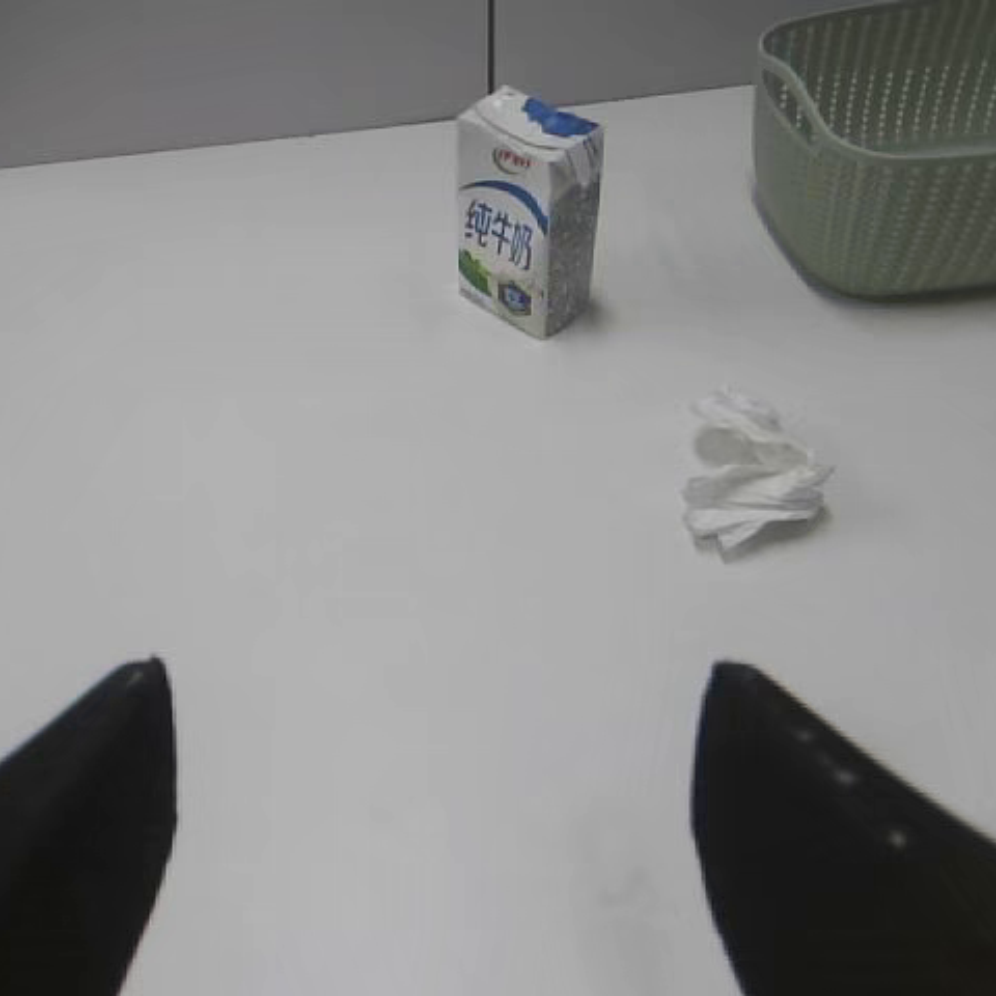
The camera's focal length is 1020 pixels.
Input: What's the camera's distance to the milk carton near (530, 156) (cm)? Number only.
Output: 45.2
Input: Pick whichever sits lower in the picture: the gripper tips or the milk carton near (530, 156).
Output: the gripper tips
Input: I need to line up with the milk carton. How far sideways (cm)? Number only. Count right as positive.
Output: 4.9
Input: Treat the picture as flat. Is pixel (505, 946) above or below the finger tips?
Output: below
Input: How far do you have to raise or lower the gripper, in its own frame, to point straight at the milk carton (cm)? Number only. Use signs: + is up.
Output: 3.7
